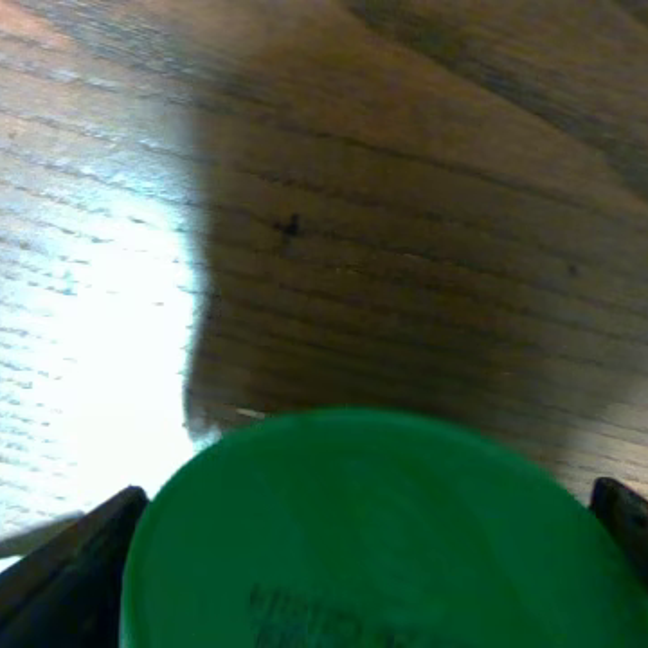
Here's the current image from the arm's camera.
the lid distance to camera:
7 centimetres.
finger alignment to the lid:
0 centimetres to the left; 2 centimetres up.
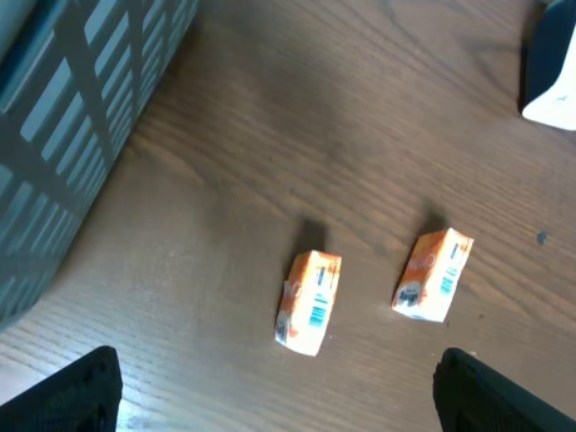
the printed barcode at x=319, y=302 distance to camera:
30 centimetres.
